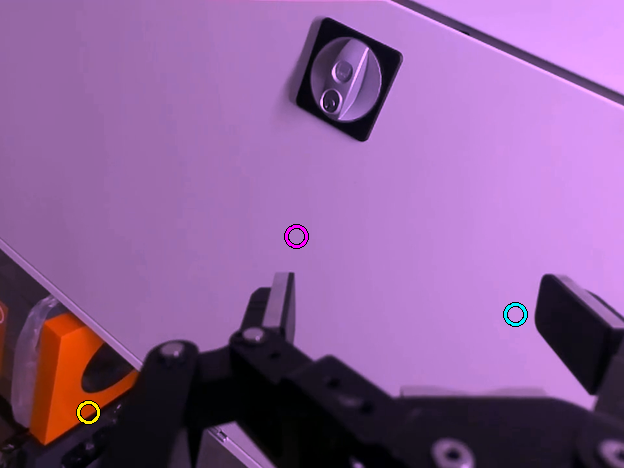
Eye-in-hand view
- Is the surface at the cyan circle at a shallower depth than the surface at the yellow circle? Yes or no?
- Yes.
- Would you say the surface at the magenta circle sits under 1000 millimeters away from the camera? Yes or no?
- Yes.
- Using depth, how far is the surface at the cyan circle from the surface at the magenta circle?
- 247 millimeters.
